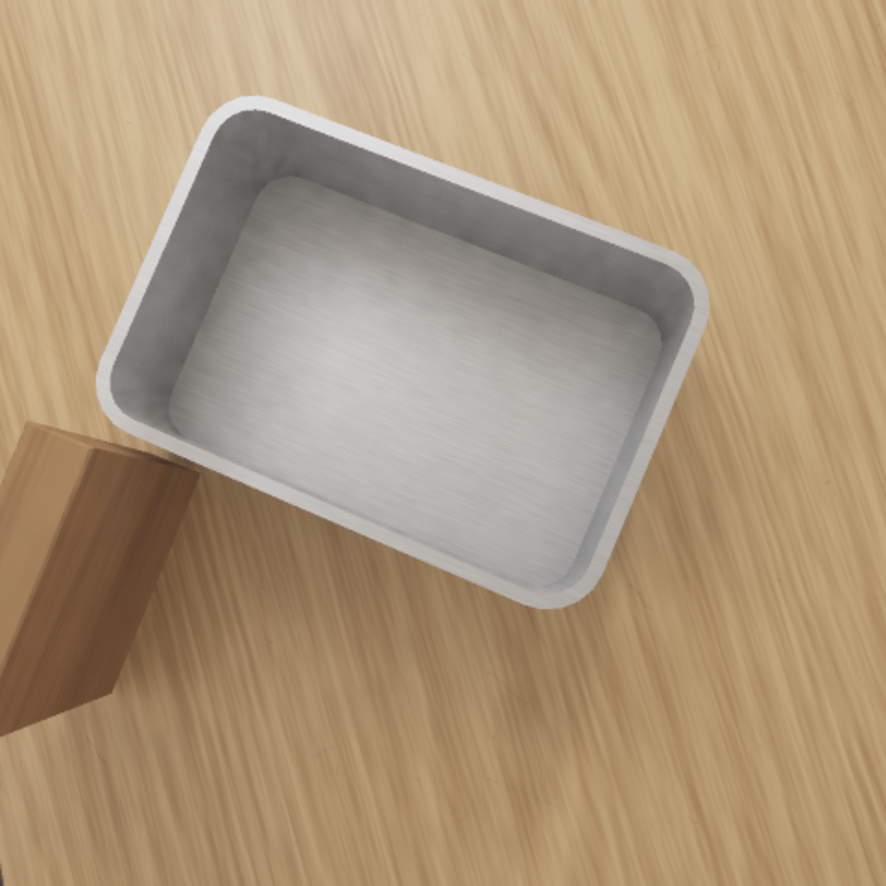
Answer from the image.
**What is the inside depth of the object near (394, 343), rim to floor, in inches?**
2.5

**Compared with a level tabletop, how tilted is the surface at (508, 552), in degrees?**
0

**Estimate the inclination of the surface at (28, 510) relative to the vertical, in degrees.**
90

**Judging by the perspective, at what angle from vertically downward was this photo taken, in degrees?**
6

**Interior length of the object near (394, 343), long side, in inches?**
6.1

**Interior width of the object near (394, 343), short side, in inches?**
4.1

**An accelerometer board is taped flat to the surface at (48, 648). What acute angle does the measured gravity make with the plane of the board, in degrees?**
0

